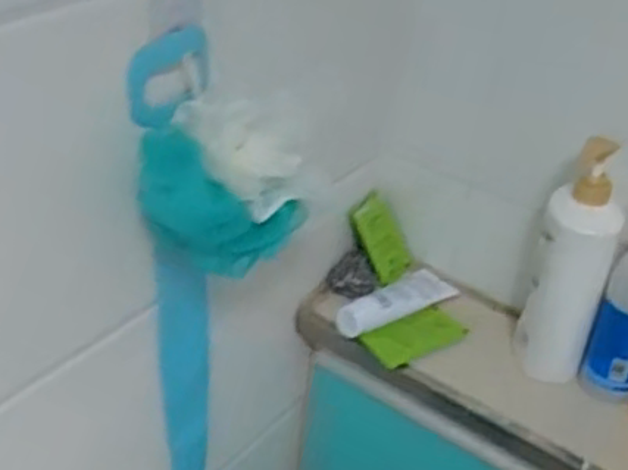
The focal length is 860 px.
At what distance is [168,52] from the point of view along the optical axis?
2.148ft

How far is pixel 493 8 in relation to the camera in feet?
3.530

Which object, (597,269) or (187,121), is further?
(597,269)

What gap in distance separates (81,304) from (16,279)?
0.229 feet

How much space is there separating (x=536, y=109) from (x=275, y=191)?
0.541 m

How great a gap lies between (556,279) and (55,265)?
19.47 inches

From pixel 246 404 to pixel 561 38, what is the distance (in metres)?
0.580

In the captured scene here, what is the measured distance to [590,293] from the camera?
86.7 centimetres

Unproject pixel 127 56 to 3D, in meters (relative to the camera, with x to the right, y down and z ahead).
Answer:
(-0.138, -0.132, 0.628)

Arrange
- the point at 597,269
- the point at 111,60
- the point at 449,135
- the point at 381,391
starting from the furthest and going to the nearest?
the point at 449,135 > the point at 381,391 > the point at 597,269 > the point at 111,60

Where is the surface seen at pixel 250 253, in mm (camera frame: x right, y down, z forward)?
(-51, 15, 687)

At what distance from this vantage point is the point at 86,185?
2.139 ft

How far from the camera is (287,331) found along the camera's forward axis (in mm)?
1007

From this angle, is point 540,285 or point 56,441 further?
point 540,285

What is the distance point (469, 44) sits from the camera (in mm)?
1099

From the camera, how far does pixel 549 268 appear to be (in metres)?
0.872

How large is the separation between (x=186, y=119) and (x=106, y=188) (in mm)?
83

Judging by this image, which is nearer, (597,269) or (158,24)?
(158,24)

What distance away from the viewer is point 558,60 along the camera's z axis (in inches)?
41.74

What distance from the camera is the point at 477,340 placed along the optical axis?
1015 mm

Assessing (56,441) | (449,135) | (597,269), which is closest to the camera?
(56,441)

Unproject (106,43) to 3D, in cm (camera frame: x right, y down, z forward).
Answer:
(-14.9, -13.8, 61.1)

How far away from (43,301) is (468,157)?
64.5cm
